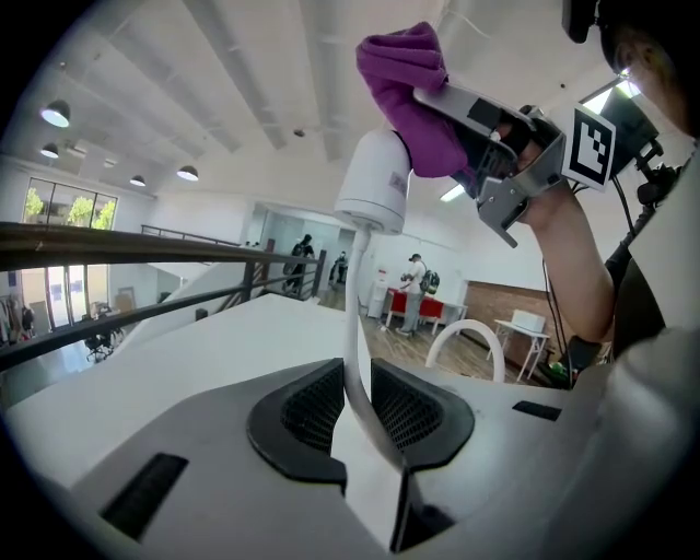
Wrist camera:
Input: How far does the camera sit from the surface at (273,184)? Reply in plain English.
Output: About 12.8 ft.
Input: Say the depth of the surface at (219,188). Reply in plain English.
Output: Approximately 12.6 ft.
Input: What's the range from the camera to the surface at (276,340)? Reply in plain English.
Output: That's 1.8 ft.
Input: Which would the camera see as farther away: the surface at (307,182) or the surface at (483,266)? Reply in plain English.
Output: The surface at (307,182) is deeper.
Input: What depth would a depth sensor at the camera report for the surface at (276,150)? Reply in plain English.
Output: 12.2 ft or so.
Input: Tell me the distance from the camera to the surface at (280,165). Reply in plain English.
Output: Roughly 12.6 ft from the viewpoint.
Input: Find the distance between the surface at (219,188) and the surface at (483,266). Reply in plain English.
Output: Best guess: 25.1 ft.
